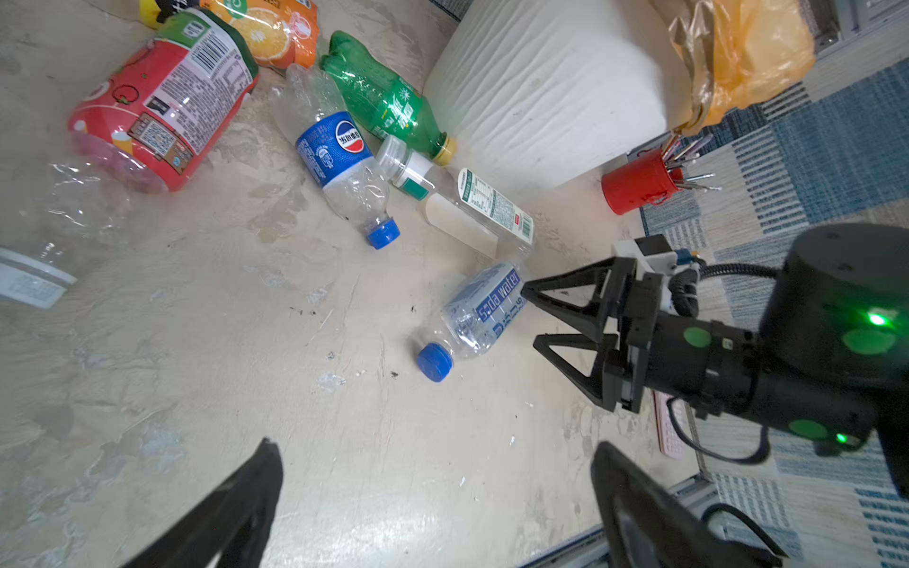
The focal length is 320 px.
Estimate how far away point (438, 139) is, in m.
0.36
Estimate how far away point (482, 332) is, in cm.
31.3
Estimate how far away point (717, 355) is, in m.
0.21
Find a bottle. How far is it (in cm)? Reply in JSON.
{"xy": [310, 113], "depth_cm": 26.1}
